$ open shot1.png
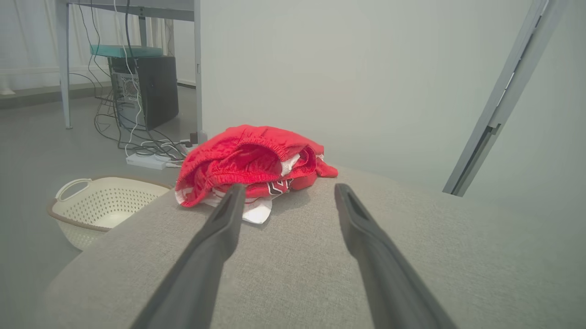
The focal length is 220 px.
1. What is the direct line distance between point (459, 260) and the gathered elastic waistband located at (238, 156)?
Around 32 cm.
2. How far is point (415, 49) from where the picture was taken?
63 cm, roughly.
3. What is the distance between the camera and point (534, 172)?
It's roughly 65 cm from the lens.
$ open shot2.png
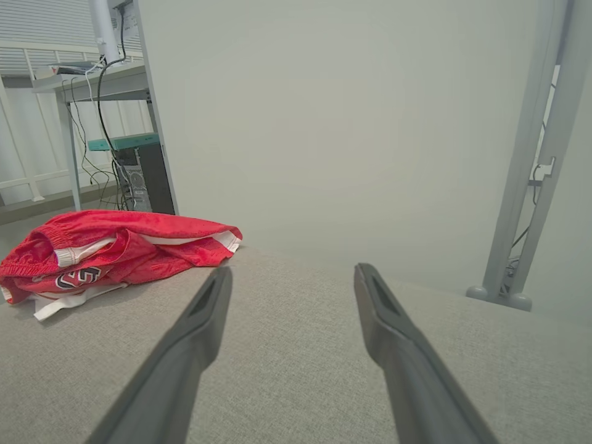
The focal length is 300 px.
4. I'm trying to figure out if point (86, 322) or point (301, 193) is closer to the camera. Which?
It's point (86, 322).
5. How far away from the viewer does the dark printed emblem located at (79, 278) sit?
The camera is 34 cm from the dark printed emblem located at (79, 278).
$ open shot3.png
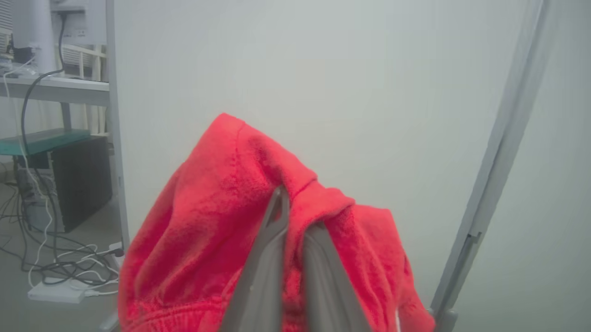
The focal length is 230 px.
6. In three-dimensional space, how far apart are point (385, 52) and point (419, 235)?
~46 cm
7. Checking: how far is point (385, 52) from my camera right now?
It's roughly 49 cm from the lens.
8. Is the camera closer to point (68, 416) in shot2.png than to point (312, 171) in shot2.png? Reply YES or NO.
YES
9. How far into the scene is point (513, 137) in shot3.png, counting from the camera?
52 cm, roughly.
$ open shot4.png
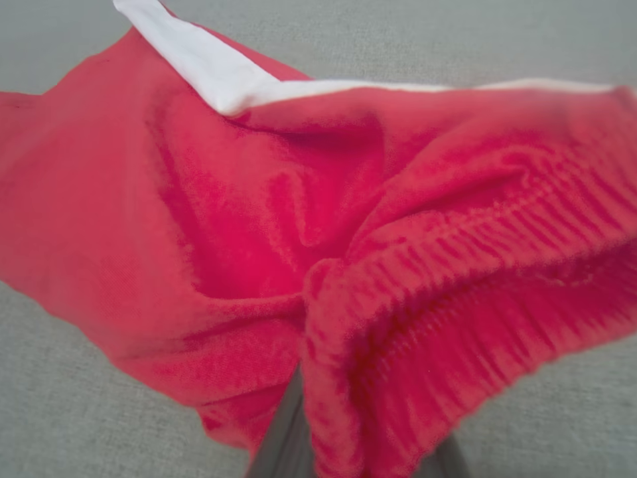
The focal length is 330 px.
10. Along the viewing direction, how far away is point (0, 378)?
Roughly 15 cm.
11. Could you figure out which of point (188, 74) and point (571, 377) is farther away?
Point (188, 74), I'd say.
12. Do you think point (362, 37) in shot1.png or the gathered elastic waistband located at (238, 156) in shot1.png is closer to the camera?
The gathered elastic waistband located at (238, 156) in shot1.png is closer.
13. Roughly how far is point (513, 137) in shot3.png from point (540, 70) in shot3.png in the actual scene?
Roughly 15 cm.
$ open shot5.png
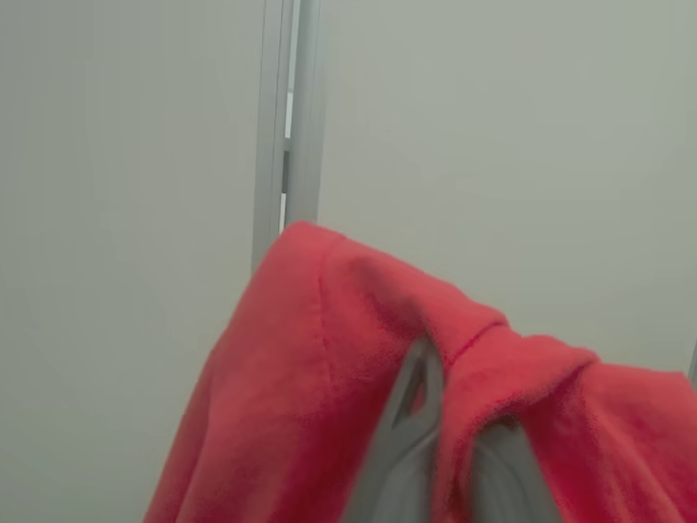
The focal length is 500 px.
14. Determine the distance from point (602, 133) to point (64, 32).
~75 cm
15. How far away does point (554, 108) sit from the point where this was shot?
The depth is 77 cm.
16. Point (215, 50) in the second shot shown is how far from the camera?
Around 78 cm.
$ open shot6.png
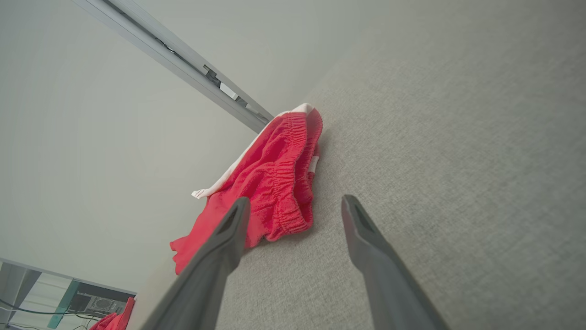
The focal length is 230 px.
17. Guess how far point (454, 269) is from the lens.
Close to 10 cm.
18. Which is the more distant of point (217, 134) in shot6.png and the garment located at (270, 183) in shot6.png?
Point (217, 134) in shot6.png is further away.
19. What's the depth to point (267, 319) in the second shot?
Somewhere near 32 cm.
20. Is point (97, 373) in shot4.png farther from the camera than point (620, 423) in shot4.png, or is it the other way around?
My answer is point (97, 373) in shot4.png.
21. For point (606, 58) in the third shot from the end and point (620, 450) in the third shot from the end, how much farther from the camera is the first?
Point (606, 58) in the third shot from the end is farther by 7 cm.
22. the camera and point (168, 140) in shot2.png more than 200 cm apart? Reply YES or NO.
NO
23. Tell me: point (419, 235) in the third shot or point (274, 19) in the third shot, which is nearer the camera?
The closer one is point (274, 19) in the third shot.
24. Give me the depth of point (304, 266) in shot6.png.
Point (304, 266) in shot6.png sits about 16 cm away.
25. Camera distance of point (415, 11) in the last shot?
24 cm, roughly.
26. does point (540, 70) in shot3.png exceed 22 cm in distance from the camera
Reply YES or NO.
YES
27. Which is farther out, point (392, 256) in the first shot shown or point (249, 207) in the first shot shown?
Point (249, 207) in the first shot shown is farther.
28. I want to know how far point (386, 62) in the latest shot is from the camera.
Estimated at 23 cm.
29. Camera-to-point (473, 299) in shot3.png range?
64 cm, roughly.
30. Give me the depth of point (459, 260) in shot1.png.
It's roughly 29 cm from the lens.
